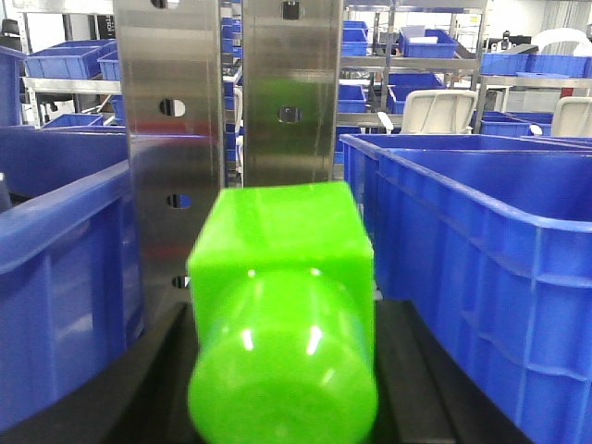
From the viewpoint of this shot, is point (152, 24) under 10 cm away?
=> no
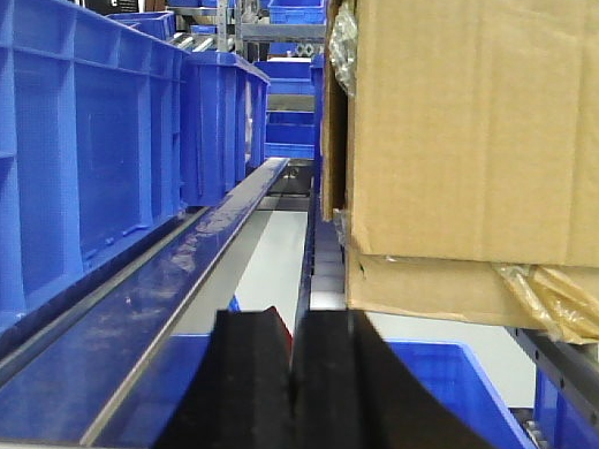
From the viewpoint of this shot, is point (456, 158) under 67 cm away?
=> yes
